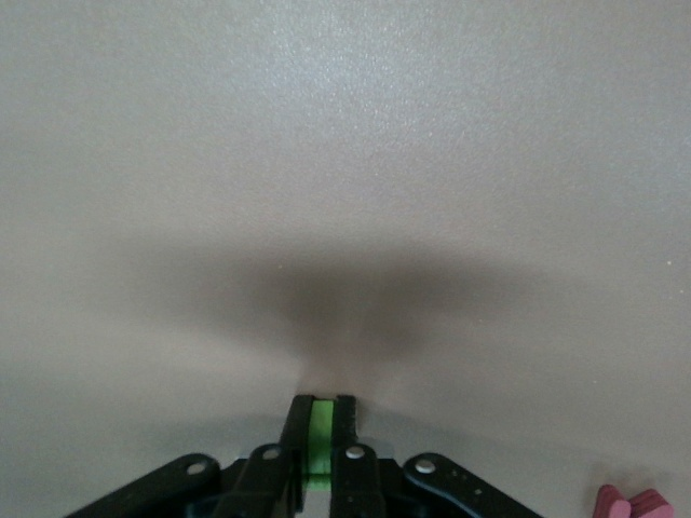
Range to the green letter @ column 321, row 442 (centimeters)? 14 centimeters
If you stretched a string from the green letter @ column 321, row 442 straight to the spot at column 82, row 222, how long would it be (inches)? 4 inches
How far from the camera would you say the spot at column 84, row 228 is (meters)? 0.15 meters
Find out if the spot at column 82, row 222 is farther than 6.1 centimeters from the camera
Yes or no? yes
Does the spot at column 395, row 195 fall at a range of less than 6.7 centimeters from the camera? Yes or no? no
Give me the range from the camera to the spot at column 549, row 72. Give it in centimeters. 14 centimeters
